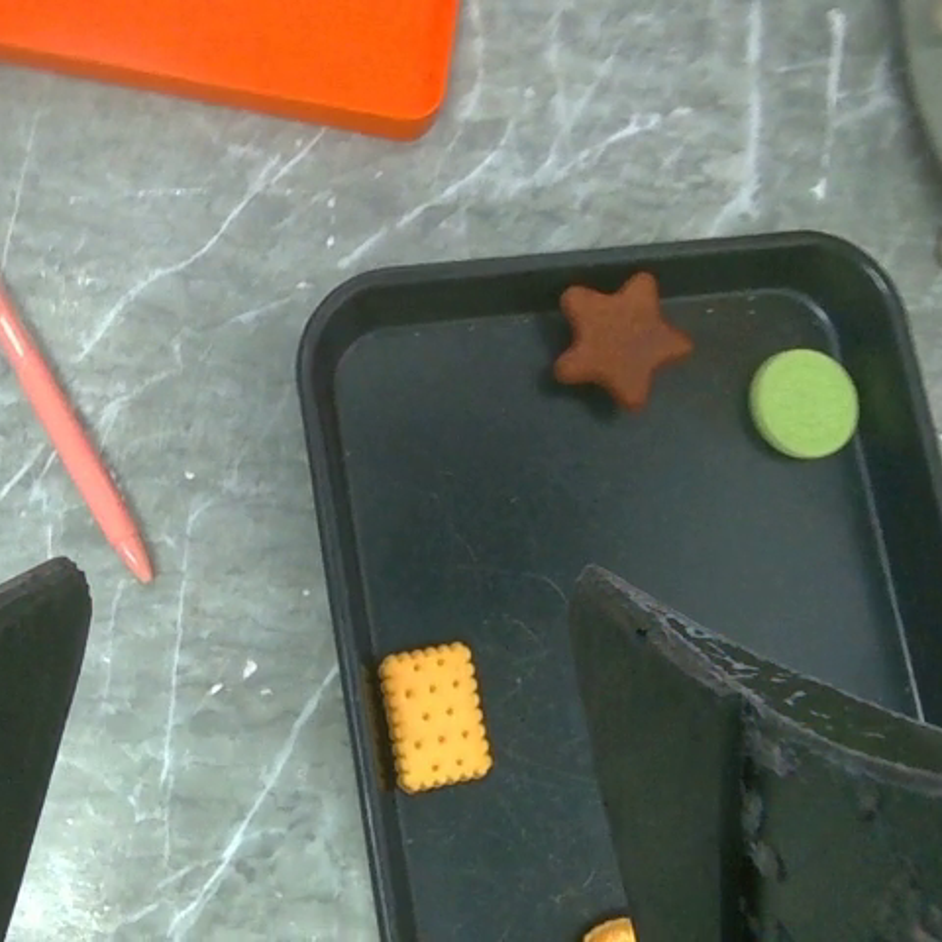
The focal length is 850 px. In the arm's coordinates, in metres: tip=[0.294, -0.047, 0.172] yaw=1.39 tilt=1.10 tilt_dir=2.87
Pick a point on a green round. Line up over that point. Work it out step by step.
Green round: at (803, 393)
Going straight down, the gripper lands at: (267, 614)
Error right in the image ≈ 0.207 m
Error up in the image ≈ 0.089 m
Image right, in the arm's axes = (cos(yaw), sin(yaw)) = (cos(1.39), sin(1.39)) = (0.180, 0.984)
Image up, in the arm's axes = (-sin(yaw), cos(yaw)) = (-0.984, 0.180)
Move = error right · image right + error up · image up = 0.207 · (0.180, 0.984) + 0.089 · (-0.984, 0.180) = (-0.050, 0.220) m
New position = tip + move = (0.294, -0.047) + (-0.050, 0.220) = (0.244, 0.173) m
Distance to move = √((-0.050)² + 0.220²) = 0.226 m
Lined up before the move (within 0.02 m)? 0.226 ≥ 0.02, so no
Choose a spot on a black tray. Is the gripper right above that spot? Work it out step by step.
Black tray: at (497, 485)
Going straight down, the gripper lands at: (267, 614)
Error right in the image ≈ 0.085 m
Error up in the image ≈ 0.049 m
Image right, in the arm's axes = (cos(yaw), sin(yaw)) = (cos(1.39), sin(1.39)) = (0.180, 0.984)
Image up, in the arm's axes = (-sin(yaw), cos(yaw)) = (-0.984, 0.180)
Move = error right · image right + error up · image up = 0.085 · (0.180, 0.984) + 0.049 · (-0.984, 0.180) = (-0.033, 0.092) m
New position = tip + move = (0.294, -0.047) + (-0.033, 0.092) = (0.261, 0.045) m
Distance to move = √((-0.033)² + 0.092²) = 0.098 m
Lined up (within 0.02 m)? 0.098 ≥ 0.02, so no
